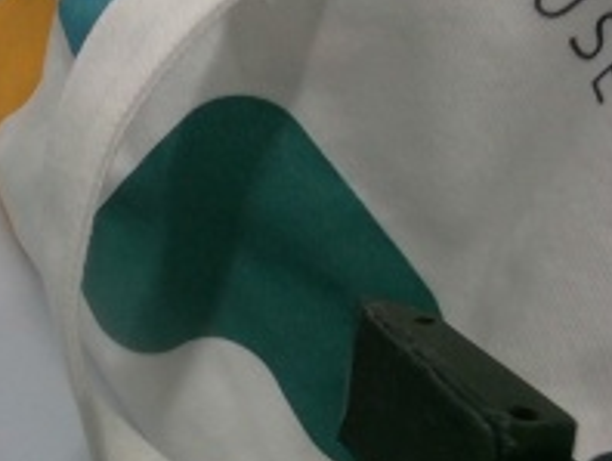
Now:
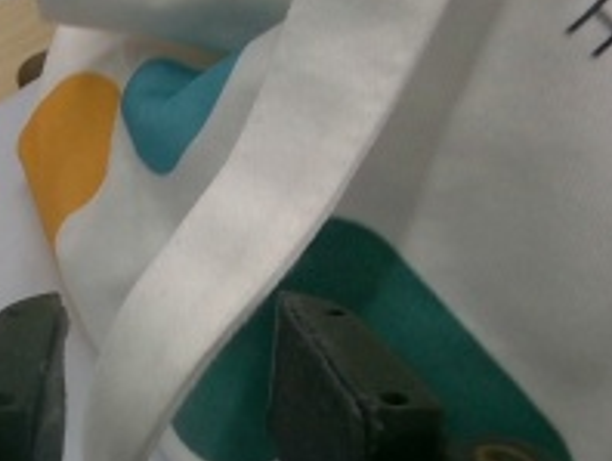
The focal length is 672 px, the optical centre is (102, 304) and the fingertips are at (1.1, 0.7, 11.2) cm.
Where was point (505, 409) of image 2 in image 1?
[389, 276]
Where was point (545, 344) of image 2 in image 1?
[424, 208]
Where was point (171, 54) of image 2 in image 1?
out of view
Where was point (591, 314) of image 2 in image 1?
[463, 176]
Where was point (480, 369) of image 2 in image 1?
[368, 237]
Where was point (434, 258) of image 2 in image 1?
[329, 131]
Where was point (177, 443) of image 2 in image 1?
[93, 326]
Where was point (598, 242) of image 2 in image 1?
[468, 106]
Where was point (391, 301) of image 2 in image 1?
[293, 174]
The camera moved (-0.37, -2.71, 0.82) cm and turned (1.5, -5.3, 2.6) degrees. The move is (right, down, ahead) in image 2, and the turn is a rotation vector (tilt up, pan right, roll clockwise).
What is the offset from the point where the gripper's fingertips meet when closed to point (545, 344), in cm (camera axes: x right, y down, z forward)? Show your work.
In image 1: (424, 208)
Lens distortion: small
With the camera's turn undone = (424, 208) rotated by (-1.5, 5.3, -2.6) degrees = (498, 205)
Parallax in y = 205 - 344 = -139 px
Pixels from centre = 205 - 304 = -99 px
Depth = (focal length · move down - pixels from centre · move ahead) / parallax = (672 · (-2.71) - (-99) · 0.82) / (-139) = (-1821.12 - (-81.18)) / (-139) = -1739.94 / (-139) = 12.5 cm
Right of the camera = (x - centre x) · depth / focal length = (545 - 102) · 12.5 / 672 = 8.2 cm
Down from the camera = (y - centre y) · depth / focal length = (344 - 304) · 12.5 / 672 = 0.7 cm
From the fingertips = (right, down, depth) - fingertips = (8.2, 0.7, 12.5) - (1.1, 0.7, 11.2) = (7.1, 0.0, 1.3) cm
Is that point where the fingertips would close? no
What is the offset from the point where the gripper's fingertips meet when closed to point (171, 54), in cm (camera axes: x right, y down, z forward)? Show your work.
In image 1: out of view, so can't triangulate
Estimated depth ≈ 20.9 cm
Right of the camera = (x - centre x) · depth / focal length = (171 - 102) · 20.9 / 672 = 2.1 cm
Down from the camera = (y - centre y) · depth / focal length = (54 - 304) · 20.9 / 672 = -7.8 cm
From the fingertips = (right, down, depth) - fingertips = (2.1, -7.8, 20.9) - (1.1, 0.7, 11.2) = (1.0, -8.5, 9.7) cm
Is that point where the fingertips would close? no
